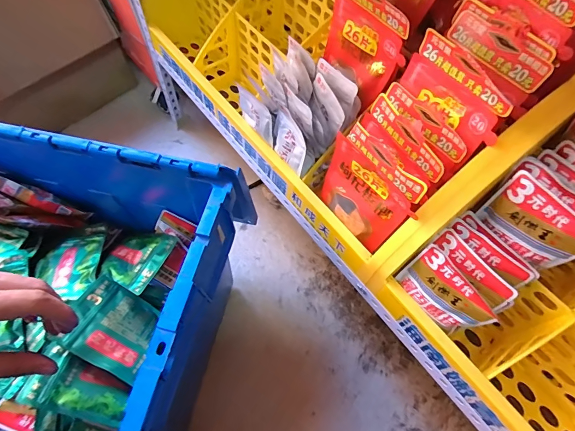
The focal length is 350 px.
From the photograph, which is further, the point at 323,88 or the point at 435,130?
the point at 323,88

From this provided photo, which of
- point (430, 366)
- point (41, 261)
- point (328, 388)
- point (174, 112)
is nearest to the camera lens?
point (430, 366)

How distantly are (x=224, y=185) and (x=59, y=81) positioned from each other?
0.69m

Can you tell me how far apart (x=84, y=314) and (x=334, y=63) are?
0.48 meters

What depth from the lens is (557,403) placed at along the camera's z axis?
17.58 inches

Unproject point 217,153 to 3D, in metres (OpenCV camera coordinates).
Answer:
(-0.159, -0.142, 0.802)

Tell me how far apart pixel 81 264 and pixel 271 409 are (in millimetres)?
396

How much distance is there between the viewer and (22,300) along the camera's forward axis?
0.27 metres

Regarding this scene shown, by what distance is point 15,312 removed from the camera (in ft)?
0.87

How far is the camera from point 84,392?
398 millimetres

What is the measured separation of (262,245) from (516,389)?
0.49 meters

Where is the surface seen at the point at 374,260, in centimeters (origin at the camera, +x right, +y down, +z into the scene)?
(11.0, 5.6, 44.3)

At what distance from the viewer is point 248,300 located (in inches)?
26.74

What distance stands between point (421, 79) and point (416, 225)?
0.17m

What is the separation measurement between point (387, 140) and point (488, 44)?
0.15m

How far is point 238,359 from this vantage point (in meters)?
0.63

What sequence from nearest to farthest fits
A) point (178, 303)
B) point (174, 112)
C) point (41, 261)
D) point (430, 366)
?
point (178, 303) < point (430, 366) < point (41, 261) < point (174, 112)

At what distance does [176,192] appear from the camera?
604 mm

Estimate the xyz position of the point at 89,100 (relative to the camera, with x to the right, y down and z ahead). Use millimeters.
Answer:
(-577, -336, 1026)

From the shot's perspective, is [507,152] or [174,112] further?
[174,112]

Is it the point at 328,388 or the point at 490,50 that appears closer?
the point at 490,50

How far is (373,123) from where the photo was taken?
1.445 feet

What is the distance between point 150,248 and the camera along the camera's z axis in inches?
20.48
